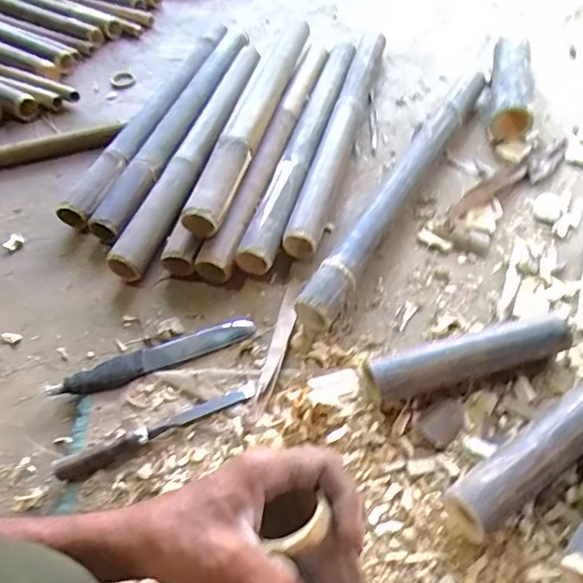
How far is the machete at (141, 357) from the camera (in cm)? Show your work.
Edges: (51, 395), (251, 320)
True span: about 29.2 cm
Apparent span = sqrt((251 - 51)^2 + (395 - 320)^2) = 214 px
Focal length: about 510 px
Distance = focal length * true span / apparent span = 510 * 29.2 / 214 = 69.6 cm
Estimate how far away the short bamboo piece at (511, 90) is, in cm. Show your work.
Edges: (505, 37), (499, 142)
True span: about 20.2 cm
Apparent span = sqrt((505 - 499)^2 + (142 - 37)^2) = 105 px
Distance = focal length * true span / apparent span = 510 * 20.2 / 105 = 98.1 cm
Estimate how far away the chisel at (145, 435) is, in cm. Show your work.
Edges: (55, 476), (254, 393)
True span: about 26.6 cm
Apparent span = sqrt((254 - 55)^2 + (476 - 393)^2) = 216 px
Distance = focal length * true span / apparent span = 510 * 26.6 / 216 = 62.8 cm
